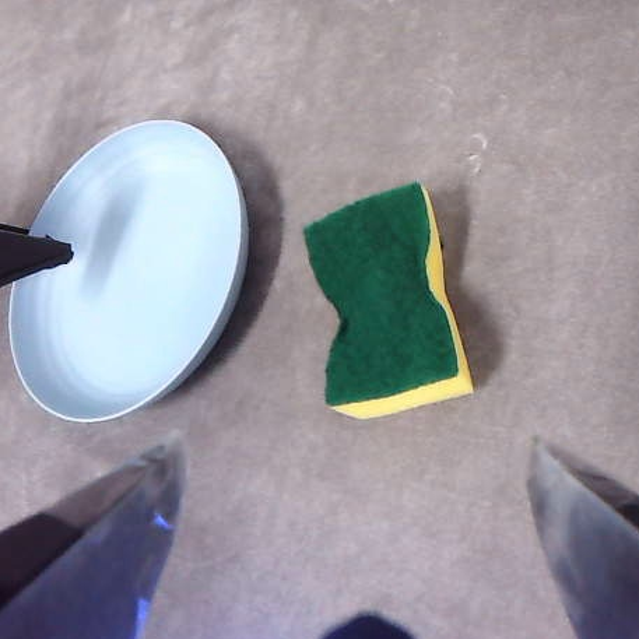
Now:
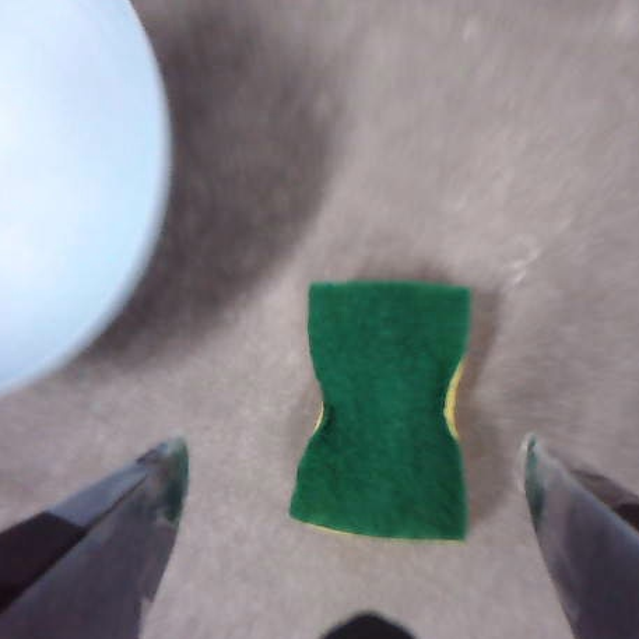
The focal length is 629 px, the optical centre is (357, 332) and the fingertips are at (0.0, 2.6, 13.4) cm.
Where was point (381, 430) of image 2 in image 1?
[375, 313]
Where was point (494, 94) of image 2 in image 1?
[424, 33]
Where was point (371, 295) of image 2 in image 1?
[345, 216]
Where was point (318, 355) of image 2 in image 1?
[322, 280]
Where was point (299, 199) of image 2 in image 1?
[299, 180]
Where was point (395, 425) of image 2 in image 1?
[383, 305]
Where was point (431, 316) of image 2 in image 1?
[395, 214]
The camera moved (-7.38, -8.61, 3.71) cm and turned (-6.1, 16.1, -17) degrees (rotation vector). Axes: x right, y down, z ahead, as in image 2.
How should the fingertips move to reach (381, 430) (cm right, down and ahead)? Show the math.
Same point in image 1: (375, 313)
Lens distortion: small
With the camera's turn undone = (375, 313) rotated by (6.1, -16.1, 17) degrees = (212, 224)
Parallax in y = 224 - 430 = -206 px
Pixels from centre = 224 - 332 = -108 px
Depth = (focal length · move down - pixels from centre · move ahead) / parallax = (629 · (-8.61) - (-108) · 3.71) / (-206) = (-5415.69 - (-400.68)) / (-206) = -5015.01 / (-206) = 24.3 cm
Right of the camera = (x - centre x) · depth / focal length = (381 - 357) · 24.3 / 629 = 0.9 cm
Down from the camera = (y - centre y) · depth / focal length = (430 - 332) · 24.3 / 629 = 3.8 cm
From the fingertips = (right, down, depth) - fingertips = (0.9, 3.8, 24.3) - (0.0, 2.6, 13.4) = (0.9, 1.2, 10.9) cm
Between the fingers? no
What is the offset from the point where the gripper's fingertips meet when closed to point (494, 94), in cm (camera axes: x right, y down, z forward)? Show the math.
Same point in image 1: (424, 33)
Lens distortion: small
With the camera's turn undone = (424, 33) rotated by (6.1, -16.1, 17) degrees = (347, -41)
Parallax in x = 347 - 494 = -147 px
Pixels from centre = 347 - 357 = -10 px
Depth = (focal length · move right - pixels from centre · move ahead) / parallax = (629 · (-7.38) - (-10) · 3.71) / (-147) = (-4642.02 - (-37.1)) / (-147) = -4604.92 / (-147) = 31.3 cm
Right of the camera = (x - centre x) · depth / focal length = (494 - 357) · 31.3 / 629 = 6.8 cm
Down from the camera = (y - centre y) · depth / focal length = (94 - 332) · 31.3 / 629 = -11.8 cm
From the fingertips = (right, down, depth) - fingertips = (6.8, -11.8, 31.3) - (0.0, 2.6, 13.4) = (6.8, -14.4, 17.9) cm
Between the fingers? no
